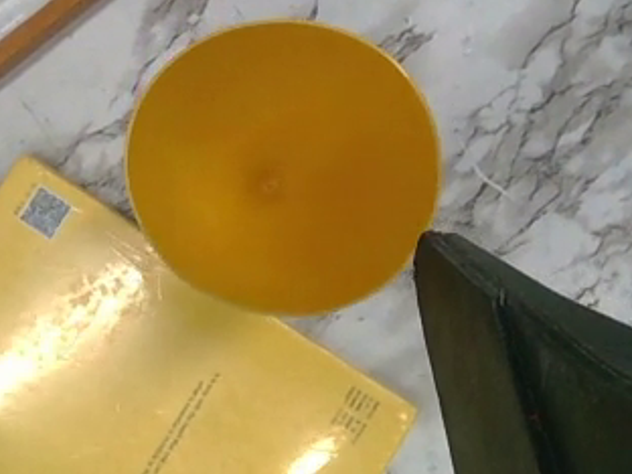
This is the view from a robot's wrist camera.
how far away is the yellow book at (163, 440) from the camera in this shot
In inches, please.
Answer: 13.9in or so.
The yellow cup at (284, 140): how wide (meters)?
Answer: Looks like 0.085m.
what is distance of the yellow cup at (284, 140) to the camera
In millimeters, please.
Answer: Somewhere near 300mm.
